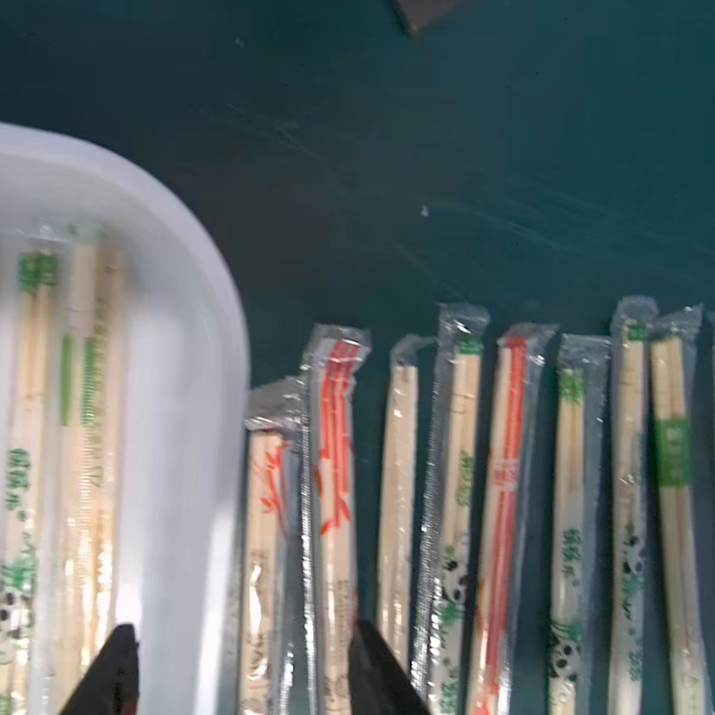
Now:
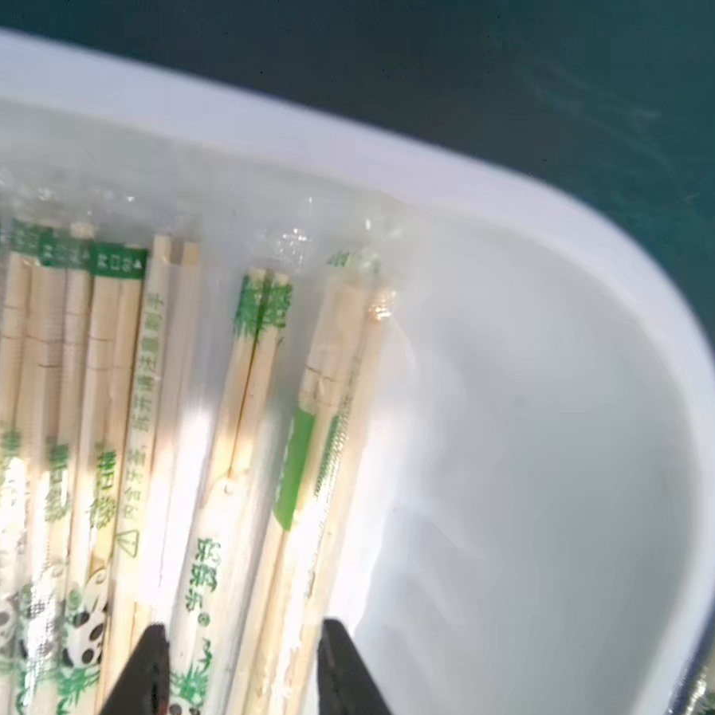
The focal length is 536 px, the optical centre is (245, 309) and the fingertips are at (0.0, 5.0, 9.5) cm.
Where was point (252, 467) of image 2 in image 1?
[46, 390]
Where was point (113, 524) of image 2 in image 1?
out of view
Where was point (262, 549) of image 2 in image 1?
[59, 453]
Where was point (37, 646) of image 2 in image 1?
out of view
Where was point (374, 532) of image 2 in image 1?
[145, 438]
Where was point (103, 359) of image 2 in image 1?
out of view
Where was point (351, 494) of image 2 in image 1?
[123, 403]
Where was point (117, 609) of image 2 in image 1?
out of view
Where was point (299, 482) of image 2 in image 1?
[72, 397]
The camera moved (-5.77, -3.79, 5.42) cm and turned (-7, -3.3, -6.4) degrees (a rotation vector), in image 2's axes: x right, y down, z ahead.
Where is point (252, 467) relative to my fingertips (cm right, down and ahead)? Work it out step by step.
Match in image 1: (46, 390)
Lens distortion: small
Without the rotation = (46, 390) rotated by (7, 3.3, 6.4) degrees = (78, 303)
Shift in x = 78 - 252 = -174 px
Pixels from centre = 78 - 245 = -167 px
Depth = (focal length × move right - pixels from centre × move ahead) / shift = (536 × (-5.77) - (-167) × 5.42) / (-174) = (-3092.72 - (-905.14)) / (-174) = -2187.58 / (-174) = 12.6 cm
Right of the camera ≈ 0.2 cm
Down from the camera ≈ 3.4 cm
From the fingertips = (right, down, depth) - fingertips = (0.2, 3.4, 12.6) - (0.0, 5.0, 9.5) = (0.2, -1.6, 3.1) cm
Would the fingertips close on that exact spot? no
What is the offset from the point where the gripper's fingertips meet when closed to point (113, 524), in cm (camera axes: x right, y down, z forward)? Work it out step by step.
Match in image 1: out of view, so can't triangulate
Depth by eye ≈ 12.9 cm
Right of the camera ≈ -3.2 cm
Down from the camera ≈ 4.8 cm
From the fingertips = (right, down, depth) - fingertips = (-3.2, 4.8, 12.9) - (0.0, 5.0, 9.5) = (-3.2, -0.2, 3.4) cm
Would the fingertips close on that exact spot? no
